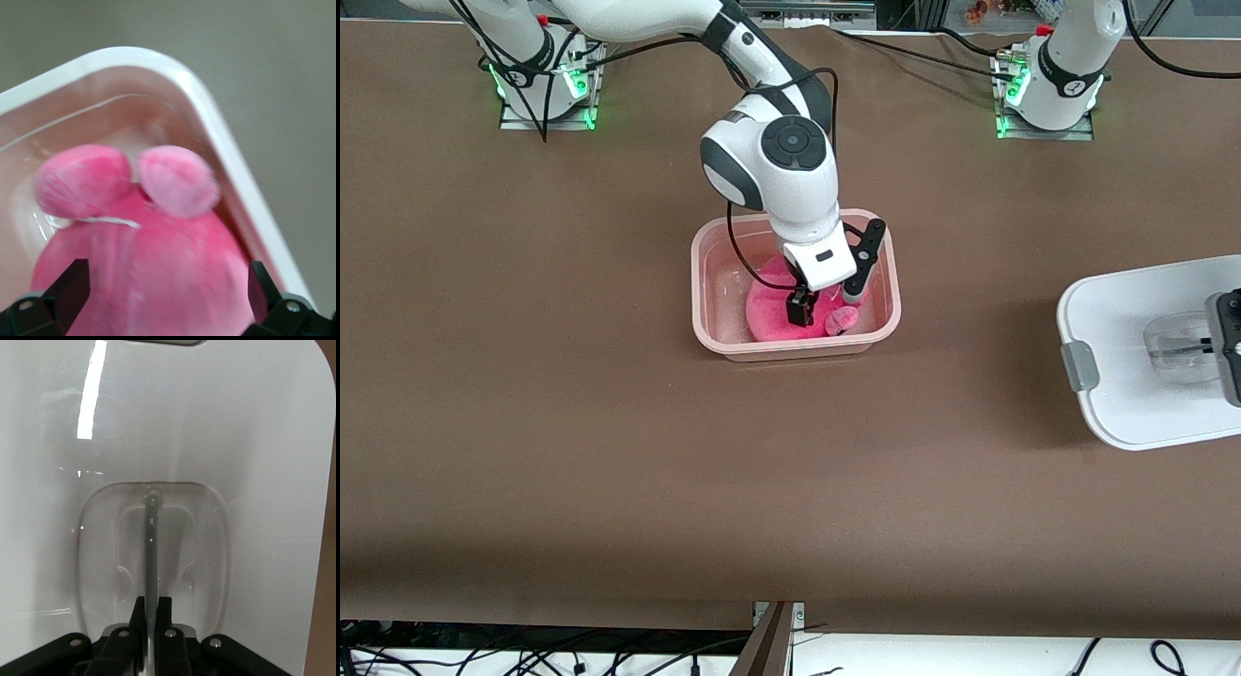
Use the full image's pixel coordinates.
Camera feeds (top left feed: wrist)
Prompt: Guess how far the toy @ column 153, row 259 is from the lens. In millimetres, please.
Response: 178 mm.

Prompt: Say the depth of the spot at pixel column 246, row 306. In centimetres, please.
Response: 17.6 cm.

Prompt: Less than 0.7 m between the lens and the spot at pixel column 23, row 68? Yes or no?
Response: Yes.

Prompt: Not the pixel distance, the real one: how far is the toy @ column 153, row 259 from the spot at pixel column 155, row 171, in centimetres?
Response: 5.8 cm.

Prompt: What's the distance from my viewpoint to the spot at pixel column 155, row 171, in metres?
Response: 0.185 m.

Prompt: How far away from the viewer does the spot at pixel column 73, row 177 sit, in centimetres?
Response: 18.0 cm.

